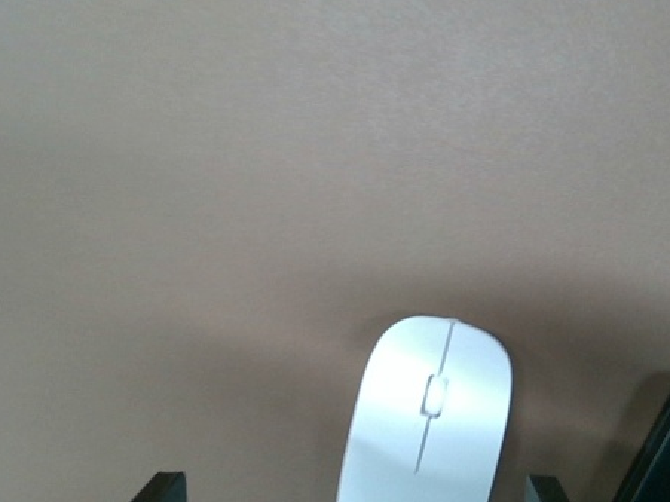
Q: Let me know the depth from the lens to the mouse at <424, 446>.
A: Depth: 0.217 m.
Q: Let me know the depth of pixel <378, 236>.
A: Depth: 0.232 m.
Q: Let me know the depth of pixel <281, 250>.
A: Depth: 0.244 m.
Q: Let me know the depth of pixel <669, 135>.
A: Depth: 0.198 m.
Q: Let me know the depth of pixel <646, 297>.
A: Depth: 0.206 m.
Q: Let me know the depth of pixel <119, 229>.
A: Depth: 0.263 m.
